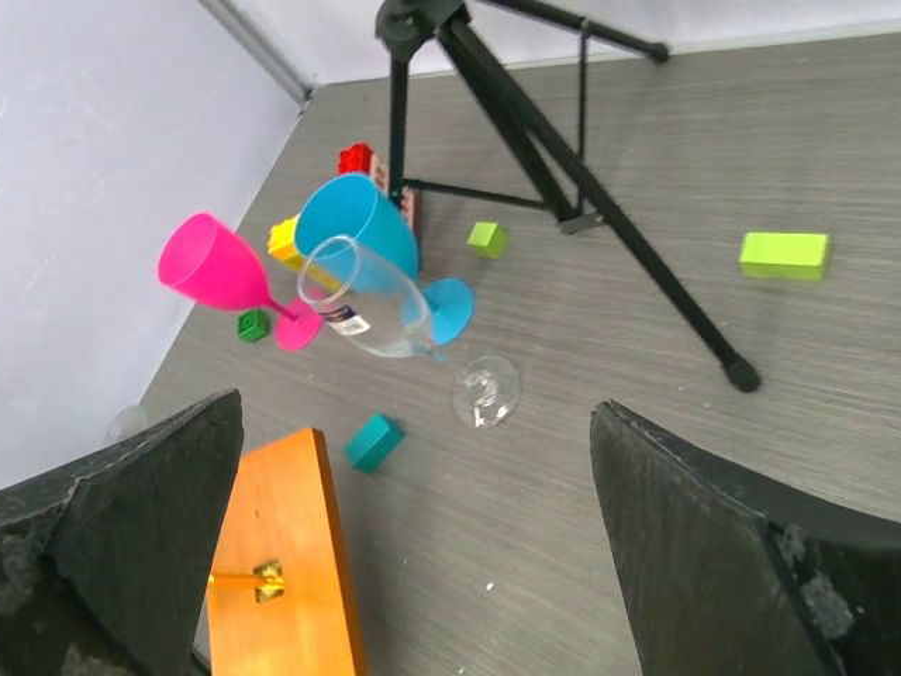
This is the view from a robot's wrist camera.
- Is the blue goblet at (351, 210) still farther away than 9.2 inches along the line the tool tip is pointing? Reply YES or NO.
- YES
- How far forward of the tool tip is the label at (347, 323), along the tool axis in inches?
- About 6.6 inches
- How much further along its pointing direction must the tool tip go to reach the level of the small teal block at (372, 444) in inches?
- About 7.6 inches
- Right or left: which way to slide the gripper toward the blue goblet at (351, 210)?
- Left
- By how much, and which way, is the small teal block at (372, 444) off to the side of the gripper in inches?
- Left 1.7 inches
